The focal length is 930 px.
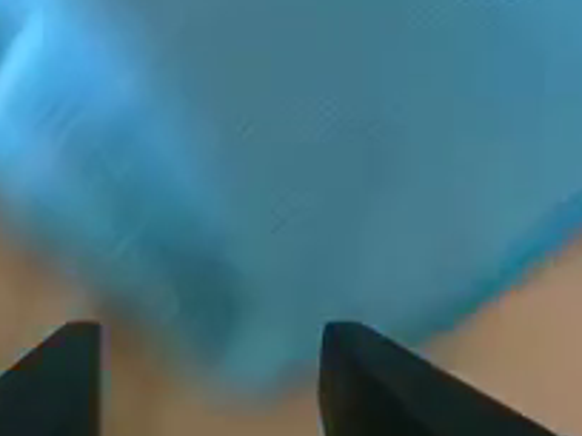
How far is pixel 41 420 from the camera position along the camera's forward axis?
0.247 feet

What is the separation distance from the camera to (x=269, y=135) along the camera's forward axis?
0.568 feet

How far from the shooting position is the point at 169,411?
0.156 meters

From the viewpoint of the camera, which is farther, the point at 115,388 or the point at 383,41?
the point at 383,41

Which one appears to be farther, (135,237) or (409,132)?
(409,132)

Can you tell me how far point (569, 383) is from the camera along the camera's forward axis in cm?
18.5

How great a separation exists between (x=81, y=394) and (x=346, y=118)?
0.107 m

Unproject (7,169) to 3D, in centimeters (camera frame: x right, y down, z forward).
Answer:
(-4.8, -0.8, 15.2)

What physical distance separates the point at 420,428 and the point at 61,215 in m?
0.090

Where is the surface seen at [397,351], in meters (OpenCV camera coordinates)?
(0.011, 0.014, 0.099)

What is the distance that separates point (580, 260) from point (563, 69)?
0.132 feet

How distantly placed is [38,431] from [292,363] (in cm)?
9.5

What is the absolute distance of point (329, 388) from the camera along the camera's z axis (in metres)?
0.106

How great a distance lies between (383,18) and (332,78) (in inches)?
0.72

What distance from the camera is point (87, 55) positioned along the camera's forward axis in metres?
0.158

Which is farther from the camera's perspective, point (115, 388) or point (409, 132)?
point (409, 132)

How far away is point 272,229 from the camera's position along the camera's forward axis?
0.556 ft

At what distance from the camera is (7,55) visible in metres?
0.155

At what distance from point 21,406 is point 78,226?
7.9 centimetres

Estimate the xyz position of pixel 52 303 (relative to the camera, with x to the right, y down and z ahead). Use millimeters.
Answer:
(-41, 15, 153)

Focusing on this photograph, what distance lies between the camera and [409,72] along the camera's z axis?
0.617 ft
